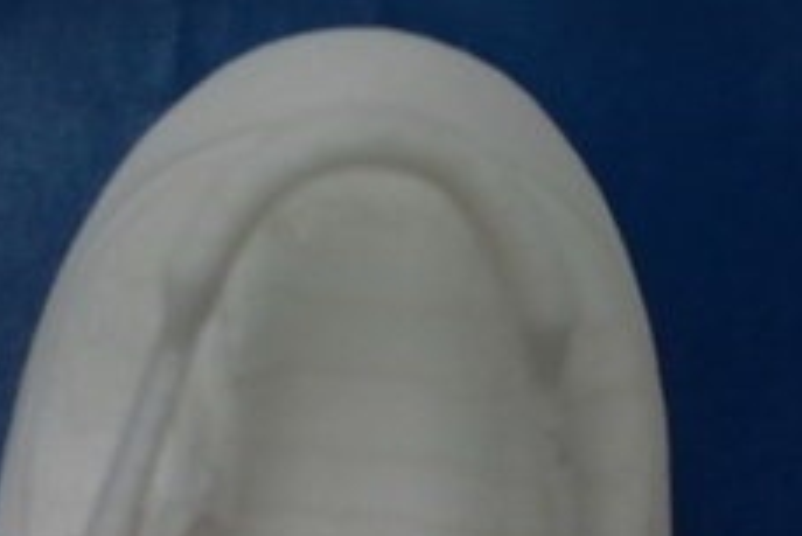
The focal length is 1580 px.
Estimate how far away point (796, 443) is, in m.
0.14
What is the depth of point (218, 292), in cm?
12.7
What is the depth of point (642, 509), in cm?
13.8
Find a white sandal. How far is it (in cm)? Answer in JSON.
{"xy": [330, 523], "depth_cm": 12.0}
